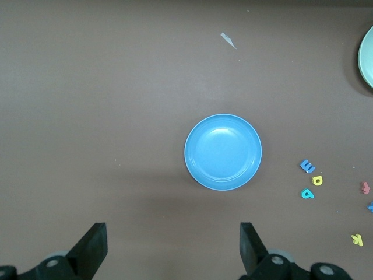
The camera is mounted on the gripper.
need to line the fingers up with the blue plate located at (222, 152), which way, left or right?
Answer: right
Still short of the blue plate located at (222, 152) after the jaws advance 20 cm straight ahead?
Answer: Yes
